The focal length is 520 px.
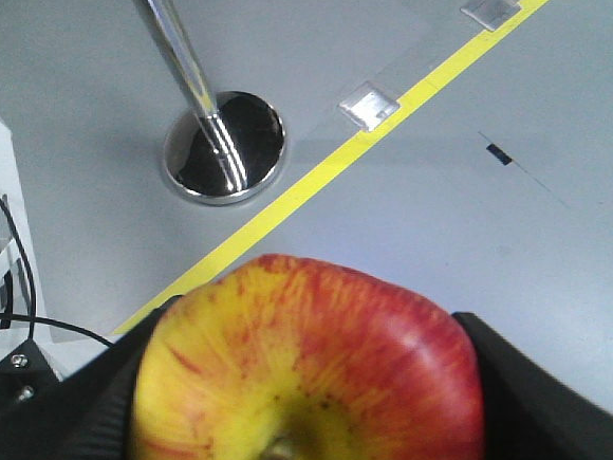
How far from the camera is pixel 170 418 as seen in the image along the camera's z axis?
8.9 cm

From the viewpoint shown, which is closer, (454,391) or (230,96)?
(454,391)

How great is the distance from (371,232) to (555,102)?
56.8 centimetres

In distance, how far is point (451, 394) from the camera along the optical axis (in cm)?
9.0

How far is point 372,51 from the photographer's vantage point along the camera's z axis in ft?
4.597

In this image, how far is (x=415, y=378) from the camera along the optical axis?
8.9cm

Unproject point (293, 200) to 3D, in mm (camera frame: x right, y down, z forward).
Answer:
(-30, -71, 1252)

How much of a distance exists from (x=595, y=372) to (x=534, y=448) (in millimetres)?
1111

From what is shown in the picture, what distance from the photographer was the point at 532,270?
111.5 cm

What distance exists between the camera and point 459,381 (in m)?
0.092

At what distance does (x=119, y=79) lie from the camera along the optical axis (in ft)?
4.820

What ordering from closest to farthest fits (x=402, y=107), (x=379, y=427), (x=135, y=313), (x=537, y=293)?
1. (x=379, y=427)
2. (x=537, y=293)
3. (x=135, y=313)
4. (x=402, y=107)

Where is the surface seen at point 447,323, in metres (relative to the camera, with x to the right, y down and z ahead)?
(0.027, 0.018, 0.099)

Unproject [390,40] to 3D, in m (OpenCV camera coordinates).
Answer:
(0.230, -0.517, 1.409)

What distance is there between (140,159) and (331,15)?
667mm

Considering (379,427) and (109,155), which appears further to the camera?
(109,155)

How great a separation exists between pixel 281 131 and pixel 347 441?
1243 millimetres

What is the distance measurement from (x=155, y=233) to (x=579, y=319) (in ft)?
3.133

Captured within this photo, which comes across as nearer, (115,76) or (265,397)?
(265,397)

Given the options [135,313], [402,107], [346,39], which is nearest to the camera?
[135,313]

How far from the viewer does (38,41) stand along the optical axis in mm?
1564

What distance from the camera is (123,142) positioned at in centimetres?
138.0

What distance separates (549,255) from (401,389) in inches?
45.37
